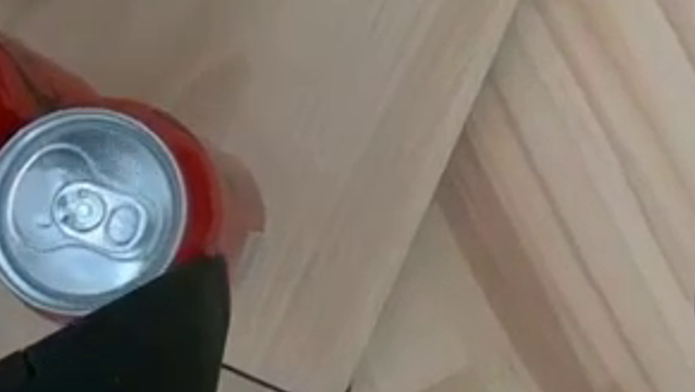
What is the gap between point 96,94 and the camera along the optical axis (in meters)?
0.330

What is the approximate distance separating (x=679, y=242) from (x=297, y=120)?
193 mm

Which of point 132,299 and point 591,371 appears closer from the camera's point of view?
point 132,299

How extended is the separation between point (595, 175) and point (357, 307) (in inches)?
5.36

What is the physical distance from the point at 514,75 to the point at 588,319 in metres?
0.123

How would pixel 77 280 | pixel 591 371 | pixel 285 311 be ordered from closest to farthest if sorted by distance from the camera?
pixel 77 280 → pixel 285 311 → pixel 591 371

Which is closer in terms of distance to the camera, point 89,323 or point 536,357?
point 89,323

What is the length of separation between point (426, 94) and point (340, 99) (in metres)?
0.037

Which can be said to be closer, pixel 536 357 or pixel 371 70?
pixel 371 70

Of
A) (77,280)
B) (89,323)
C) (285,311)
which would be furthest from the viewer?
(285,311)

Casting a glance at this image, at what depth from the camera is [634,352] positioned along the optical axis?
366 mm

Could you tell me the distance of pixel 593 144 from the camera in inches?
14.66

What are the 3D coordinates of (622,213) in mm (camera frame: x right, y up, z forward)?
(133, -9, 370)

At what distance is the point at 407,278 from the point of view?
0.372 metres

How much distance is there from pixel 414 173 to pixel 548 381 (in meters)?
0.122

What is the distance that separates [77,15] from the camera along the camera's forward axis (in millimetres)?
341

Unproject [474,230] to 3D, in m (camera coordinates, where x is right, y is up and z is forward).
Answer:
(0.061, -0.016, 0.372)

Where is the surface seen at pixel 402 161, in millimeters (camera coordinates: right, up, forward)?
(24, 15, 332)

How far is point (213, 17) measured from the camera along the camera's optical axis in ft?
1.111

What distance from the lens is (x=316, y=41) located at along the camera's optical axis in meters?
0.336

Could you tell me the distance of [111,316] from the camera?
8.7 centimetres

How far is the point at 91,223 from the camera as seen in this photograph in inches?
8.23

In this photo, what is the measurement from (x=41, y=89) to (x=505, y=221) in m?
0.214
